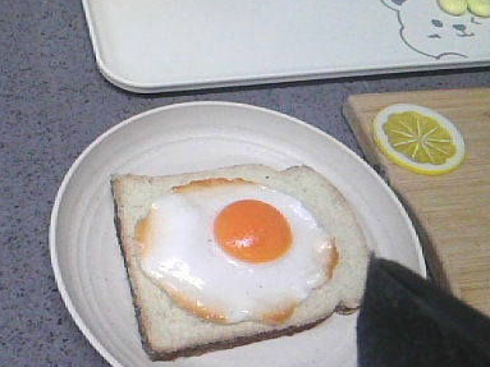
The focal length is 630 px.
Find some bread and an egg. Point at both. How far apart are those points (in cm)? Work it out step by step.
Bread: pixel (173, 333), depth ≈ 30.0 cm
Egg: pixel (236, 249), depth ≈ 32.4 cm
Difference across the image ≈ 4.9 cm
Depth difference = 32.4 − 30.0 = 2.4 cm
Straight-line distance = √(difference across the image² + depth difference²) = √(4.9² + 2.4²) = 5.5 cm
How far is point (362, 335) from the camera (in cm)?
10.4
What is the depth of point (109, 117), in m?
0.415
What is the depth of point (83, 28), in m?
0.472
